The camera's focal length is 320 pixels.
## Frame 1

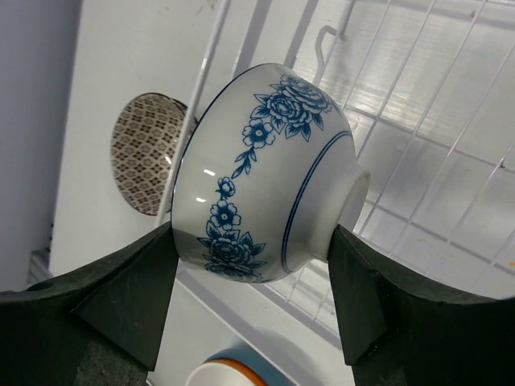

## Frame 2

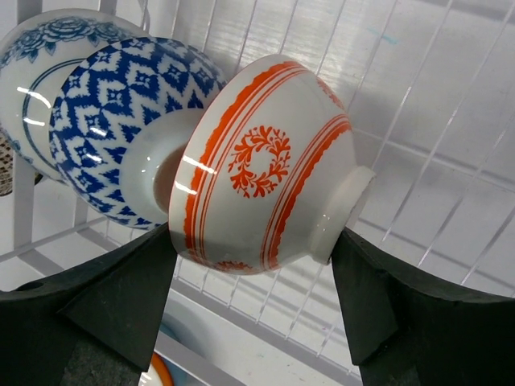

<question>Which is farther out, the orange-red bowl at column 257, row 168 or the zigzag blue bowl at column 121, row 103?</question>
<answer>zigzag blue bowl</answer>
